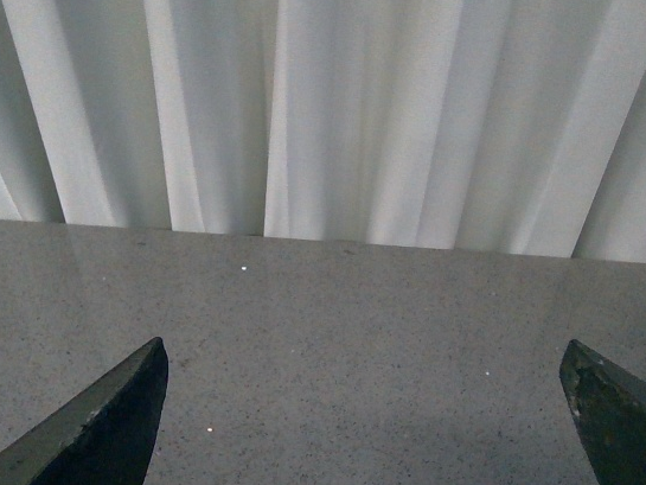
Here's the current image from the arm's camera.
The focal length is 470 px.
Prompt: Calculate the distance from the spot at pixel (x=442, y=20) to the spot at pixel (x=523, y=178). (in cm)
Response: It's about 23.6 cm.

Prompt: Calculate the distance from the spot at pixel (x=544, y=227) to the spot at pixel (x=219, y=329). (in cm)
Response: It's about 44.7 cm.

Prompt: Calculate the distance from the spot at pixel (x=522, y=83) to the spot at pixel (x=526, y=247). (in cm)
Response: It's about 22.3 cm.

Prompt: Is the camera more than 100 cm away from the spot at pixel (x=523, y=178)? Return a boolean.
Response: false

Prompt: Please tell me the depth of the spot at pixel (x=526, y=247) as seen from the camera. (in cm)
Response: The spot at pixel (x=526, y=247) sits about 65.9 cm away.

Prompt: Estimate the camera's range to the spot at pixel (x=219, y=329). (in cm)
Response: It's 50.2 cm away.

